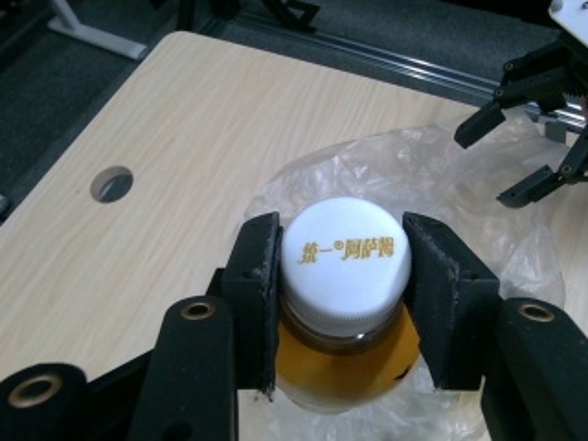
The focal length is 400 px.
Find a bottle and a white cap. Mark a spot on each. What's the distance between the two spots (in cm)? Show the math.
Bottle: pixel (348, 353), depth ≈ 9.1 cm
White cap: pixel (346, 245), depth ≈ 8.8 cm
Difference across the image ≈ 2.5 cm
Depth difference = 9.1 - 8.8 = 0.3 cm
Distance = √(difference across the image² + depth difference²) = √(2.5² + 0.3²) = 2.5 cm
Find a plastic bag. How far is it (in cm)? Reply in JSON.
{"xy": [403, 169], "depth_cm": 39.2}
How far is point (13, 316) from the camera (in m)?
0.384
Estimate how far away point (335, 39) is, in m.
1.476
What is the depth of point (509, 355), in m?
0.064
